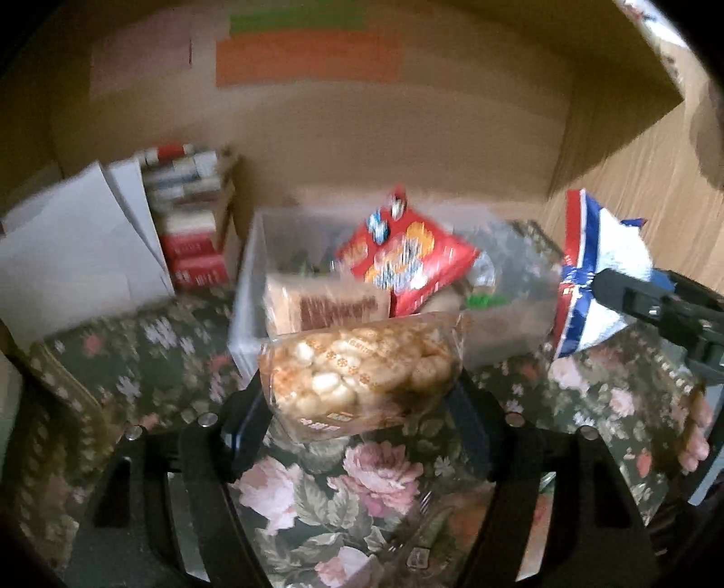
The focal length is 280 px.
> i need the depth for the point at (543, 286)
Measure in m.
0.217
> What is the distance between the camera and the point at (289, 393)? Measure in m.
0.090
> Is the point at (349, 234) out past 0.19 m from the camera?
Yes
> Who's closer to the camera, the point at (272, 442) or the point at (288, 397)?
point at (288, 397)
